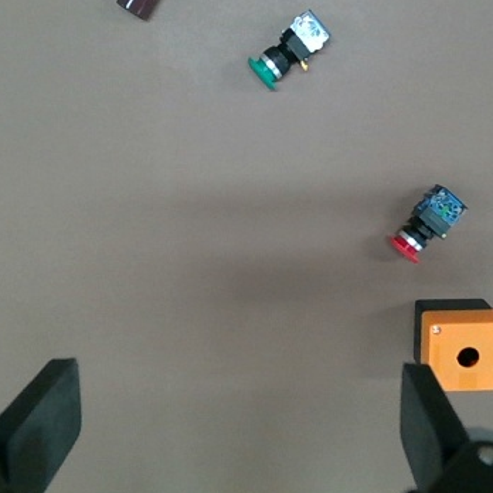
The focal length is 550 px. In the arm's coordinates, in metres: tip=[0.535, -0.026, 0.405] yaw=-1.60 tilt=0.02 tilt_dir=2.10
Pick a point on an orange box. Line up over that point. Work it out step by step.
Orange box: at (462, 335)
Where the gripper would land: (272, 183)
Offset right in the picture ~ 0.183 m
Offset up in the picture ~ -0.145 m
Picture right, in the arm's axes = (cos(yaw), sin(yaw)) = (cos(-1.60), sin(-1.60)) = (-0.029, -1.000)
Picture up, in the arm's axes = (-sin(yaw), cos(yaw)) = (1.000, -0.029)
Move = offset right * picture right + offset up * picture up = 0.183 * (-0.029, -1.000) + (-0.145) * (1.000, -0.029) = (-0.150, -0.179) m
Goal = tip + move = (0.535, -0.026) + (-0.150, -0.179) = (0.385, -0.205) m
Length of the move = sqrt((-0.150)**2 + (-0.179)**2) = 0.234 m
Lined up already (within 0.02 m)? 0.234 >= 0.02, so no
